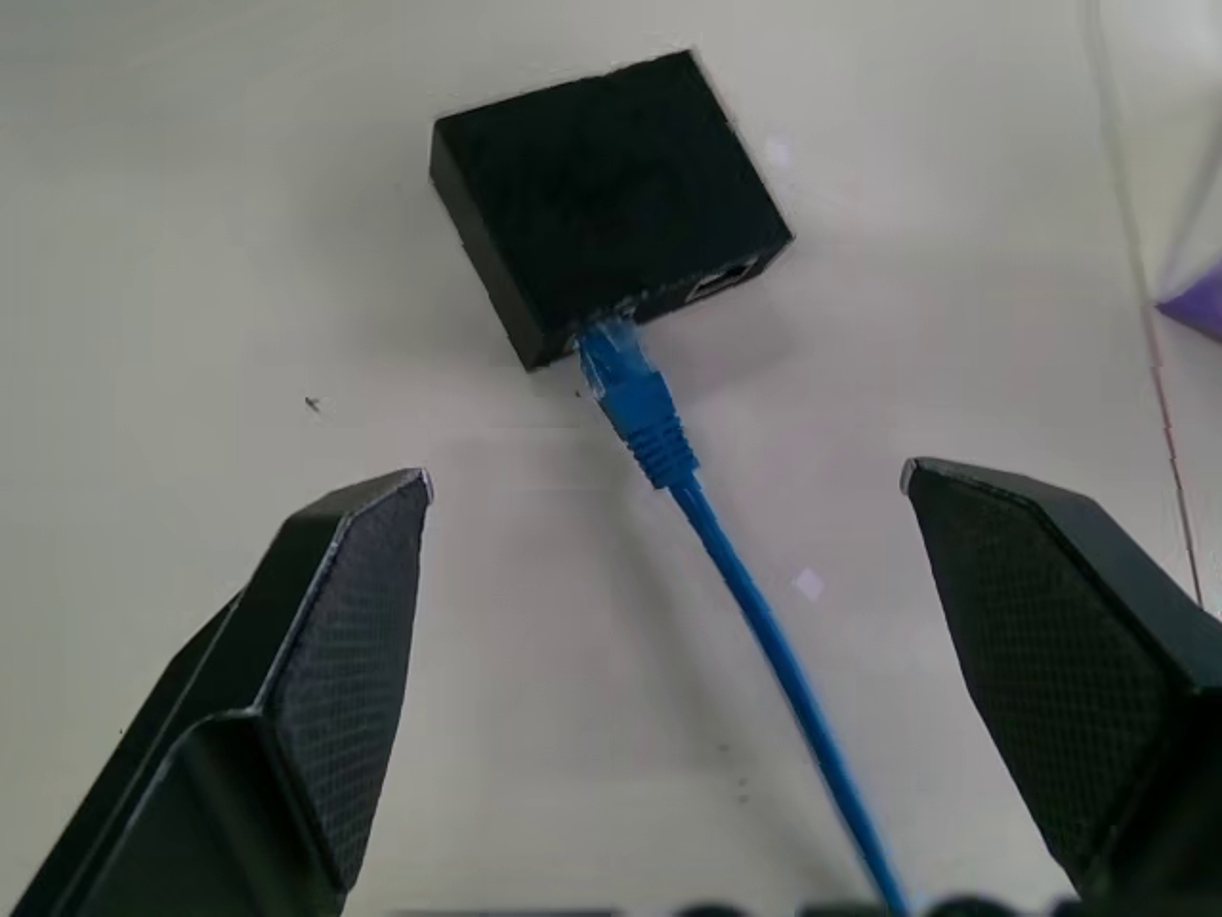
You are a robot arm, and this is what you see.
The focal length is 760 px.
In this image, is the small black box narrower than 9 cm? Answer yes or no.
Yes.

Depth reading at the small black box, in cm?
13.5 cm.

